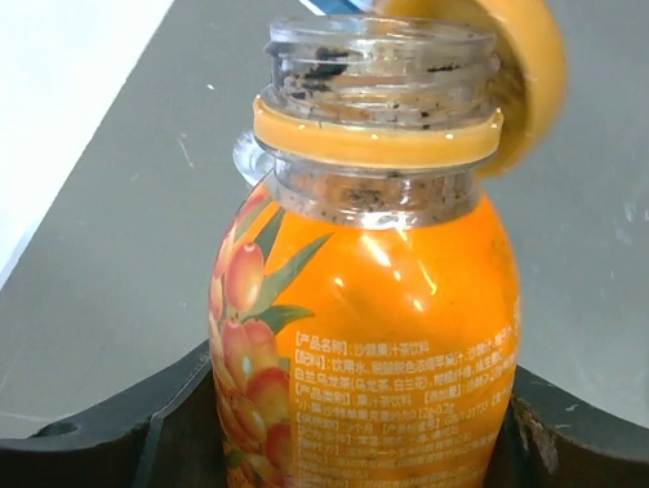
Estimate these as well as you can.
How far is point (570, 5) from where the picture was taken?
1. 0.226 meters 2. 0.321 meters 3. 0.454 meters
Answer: 3
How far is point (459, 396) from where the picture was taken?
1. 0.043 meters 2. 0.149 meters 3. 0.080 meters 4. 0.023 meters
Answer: 3
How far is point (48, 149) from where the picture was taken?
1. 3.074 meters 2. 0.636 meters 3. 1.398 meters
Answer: 2
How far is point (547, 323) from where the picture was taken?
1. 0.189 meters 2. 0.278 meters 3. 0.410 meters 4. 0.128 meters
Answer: 3
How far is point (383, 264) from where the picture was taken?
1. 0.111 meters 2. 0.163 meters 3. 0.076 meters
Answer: 3
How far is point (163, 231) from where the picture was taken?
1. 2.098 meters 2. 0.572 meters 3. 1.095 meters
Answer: 2
